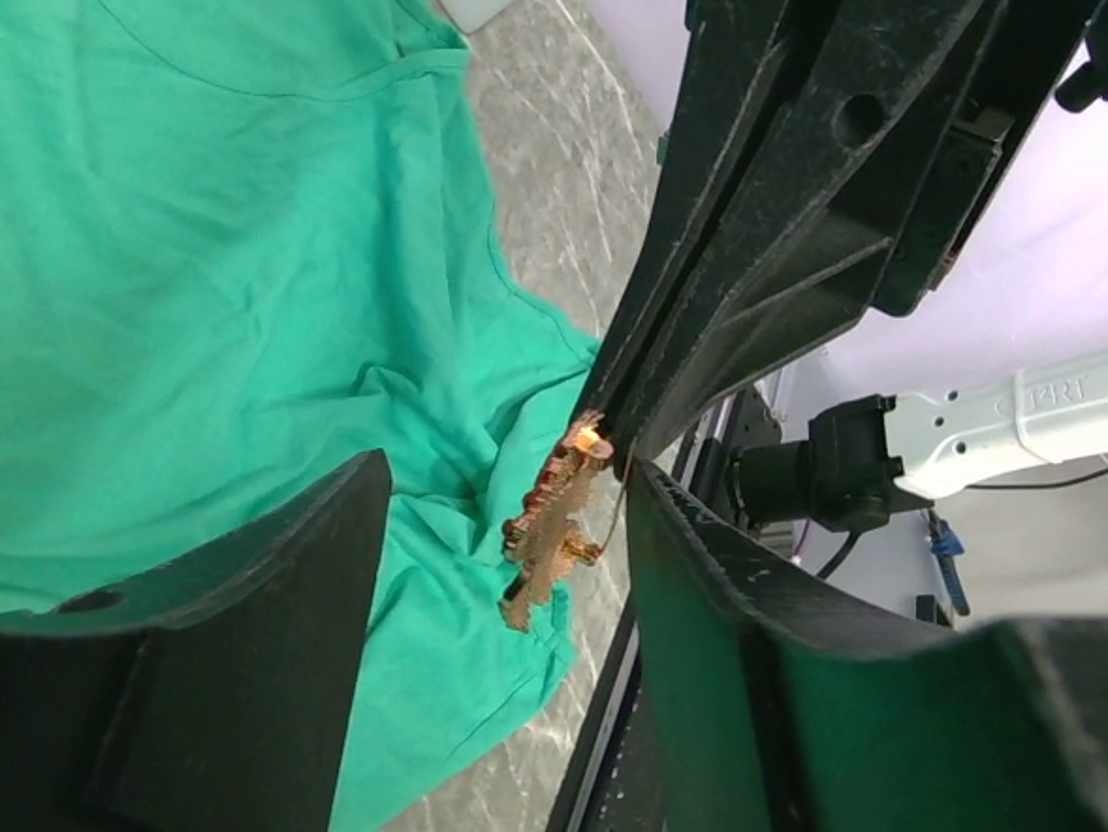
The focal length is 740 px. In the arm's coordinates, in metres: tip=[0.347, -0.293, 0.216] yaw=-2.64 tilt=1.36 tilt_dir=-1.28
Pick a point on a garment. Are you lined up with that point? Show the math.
Garment: pixel (221, 275)
Spot straight below the gripper: (504, 472)
Error right in the picture ≈ 0.000 m
Error up in the picture ≈ 0.128 m
Picture right, in the arm's axes = (cos(yaw), sin(yaw)) = (cos(-2.64), sin(-2.64)) = (-0.877, -0.481)
Picture up, in the arm's axes = (-sin(yaw), cos(yaw)) = (0.481, -0.877)
Move = error right × picture right + error up × picture up = 0.000 × (-0.877, -0.481) + 0.128 × (0.481, -0.877) = (0.062, -0.112) m
New position = tip + move = (0.347, -0.293) + (0.062, -0.112) = (0.409, -0.405) m
Distance to move = √(0.062² + (-0.112)²) = 0.128 m
Lined up (within 0.02 m)? 0.128 ≥ 0.02, so no
